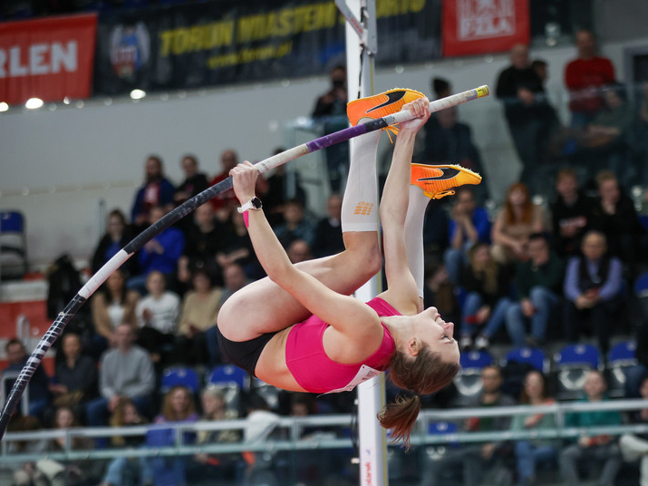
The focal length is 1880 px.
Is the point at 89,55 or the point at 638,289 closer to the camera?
the point at 638,289

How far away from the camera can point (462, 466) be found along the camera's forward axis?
1135cm

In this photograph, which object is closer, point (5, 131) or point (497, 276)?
point (497, 276)

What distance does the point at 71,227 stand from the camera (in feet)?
72.6

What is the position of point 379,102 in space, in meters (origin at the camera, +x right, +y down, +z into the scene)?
(0.23, -0.58, 7.73)

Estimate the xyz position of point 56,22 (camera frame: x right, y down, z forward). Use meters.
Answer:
(-2.94, -2.43, 20.74)

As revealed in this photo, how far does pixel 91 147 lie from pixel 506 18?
21.3ft

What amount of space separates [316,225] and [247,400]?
2.04m

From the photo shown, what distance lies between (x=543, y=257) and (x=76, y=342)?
13.9ft

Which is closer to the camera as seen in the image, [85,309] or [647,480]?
[647,480]

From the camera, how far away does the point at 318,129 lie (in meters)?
15.4

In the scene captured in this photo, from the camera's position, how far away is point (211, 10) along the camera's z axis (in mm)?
20189

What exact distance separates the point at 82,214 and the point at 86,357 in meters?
6.25

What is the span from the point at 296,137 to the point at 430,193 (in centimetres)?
785

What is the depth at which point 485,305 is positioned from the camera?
15094 millimetres

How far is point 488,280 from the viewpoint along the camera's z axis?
1511cm

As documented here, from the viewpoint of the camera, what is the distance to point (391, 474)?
11.4m

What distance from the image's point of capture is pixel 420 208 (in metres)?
7.89

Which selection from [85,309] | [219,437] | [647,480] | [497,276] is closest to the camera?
[647,480]

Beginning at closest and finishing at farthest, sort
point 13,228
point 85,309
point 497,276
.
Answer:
point 497,276, point 85,309, point 13,228

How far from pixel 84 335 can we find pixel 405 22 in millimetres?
4480

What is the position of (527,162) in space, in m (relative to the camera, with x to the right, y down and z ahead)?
(1.63, -0.64, 15.14)

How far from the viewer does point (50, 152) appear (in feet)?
75.0
